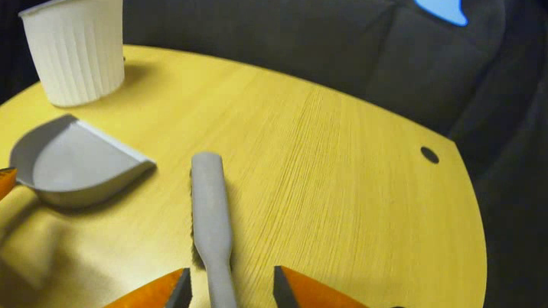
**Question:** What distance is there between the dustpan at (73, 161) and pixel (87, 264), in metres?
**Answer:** My estimate is 0.153 m.

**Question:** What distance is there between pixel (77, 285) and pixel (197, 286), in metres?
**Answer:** My estimate is 0.109 m.

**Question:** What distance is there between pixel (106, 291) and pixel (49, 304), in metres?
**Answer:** My estimate is 0.066 m.

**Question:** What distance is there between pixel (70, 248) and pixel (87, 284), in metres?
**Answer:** My estimate is 0.044 m.

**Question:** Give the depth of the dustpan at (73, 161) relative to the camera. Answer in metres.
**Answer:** 0.225 m, roughly.

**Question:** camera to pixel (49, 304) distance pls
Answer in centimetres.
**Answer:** About 10.0 cm.

